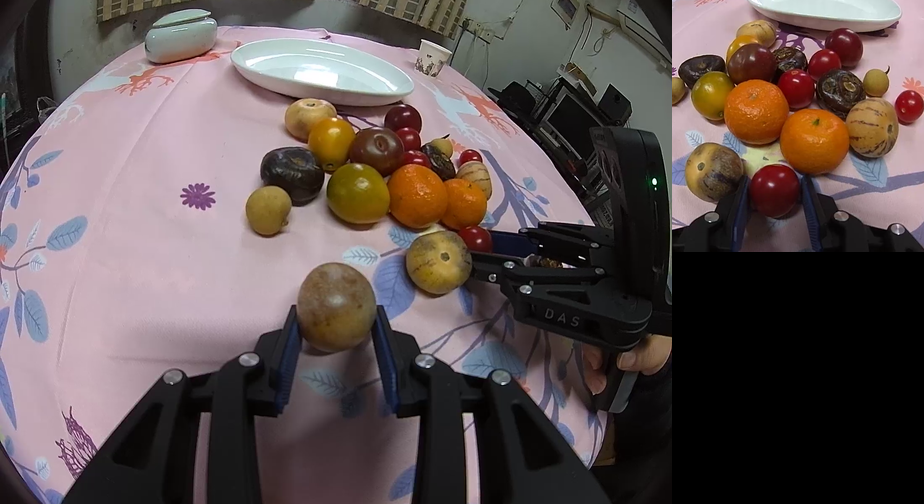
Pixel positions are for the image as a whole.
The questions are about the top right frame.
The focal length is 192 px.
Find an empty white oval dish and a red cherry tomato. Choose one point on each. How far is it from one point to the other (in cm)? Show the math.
Empty white oval dish: pixel (826, 3), depth: about 27.0 cm
Red cherry tomato: pixel (775, 189), depth: about 10.0 cm
Gap across the image: about 27.1 cm
Depth gap = 27.0 - 10.0 = 17.0 cm
Distance = sqrt(gap across the image^2 + depth gap^2) = sqrt(27.1^2 + 17.0^2) = 32.0 cm
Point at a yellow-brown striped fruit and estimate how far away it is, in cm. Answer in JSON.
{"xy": [714, 171], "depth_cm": 10.7}
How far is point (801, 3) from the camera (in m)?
0.273
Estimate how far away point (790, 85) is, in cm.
14.2
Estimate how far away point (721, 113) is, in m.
0.146
